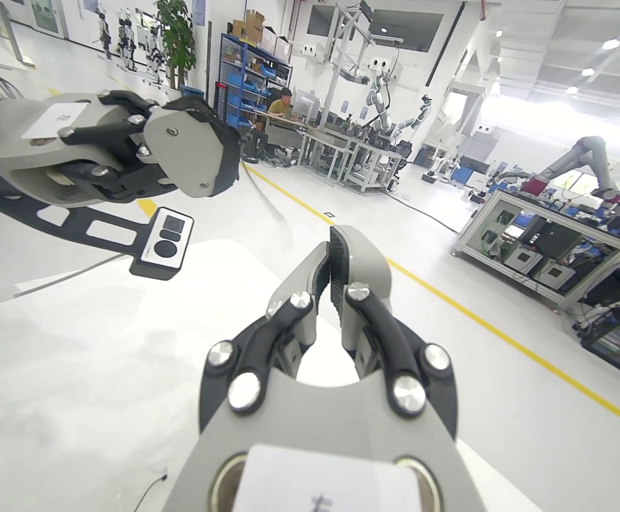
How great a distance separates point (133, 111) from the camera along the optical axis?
138mm

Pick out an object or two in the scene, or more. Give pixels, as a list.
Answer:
- zip tie [270,204]

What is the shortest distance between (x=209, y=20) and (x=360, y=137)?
3326 millimetres

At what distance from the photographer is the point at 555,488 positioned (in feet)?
3.161

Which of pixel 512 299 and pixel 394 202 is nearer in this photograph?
pixel 512 299

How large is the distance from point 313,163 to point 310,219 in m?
2.170

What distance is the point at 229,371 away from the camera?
0.212 ft

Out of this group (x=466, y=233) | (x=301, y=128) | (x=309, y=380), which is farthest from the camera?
(x=301, y=128)

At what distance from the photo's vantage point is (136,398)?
0.267 metres

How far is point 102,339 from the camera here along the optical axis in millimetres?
307

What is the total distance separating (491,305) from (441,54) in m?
6.132

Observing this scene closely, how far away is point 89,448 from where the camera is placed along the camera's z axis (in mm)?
221

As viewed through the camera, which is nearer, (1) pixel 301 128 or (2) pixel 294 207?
(2) pixel 294 207

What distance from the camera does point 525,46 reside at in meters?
4.370

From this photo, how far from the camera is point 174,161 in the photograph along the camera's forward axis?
0.130 metres

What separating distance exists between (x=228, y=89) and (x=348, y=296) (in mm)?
5442

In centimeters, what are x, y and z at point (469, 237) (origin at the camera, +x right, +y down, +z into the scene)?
(178.8, -2.9, 273.4)

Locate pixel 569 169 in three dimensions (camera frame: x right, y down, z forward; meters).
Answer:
(2.709, -0.784, 2.423)
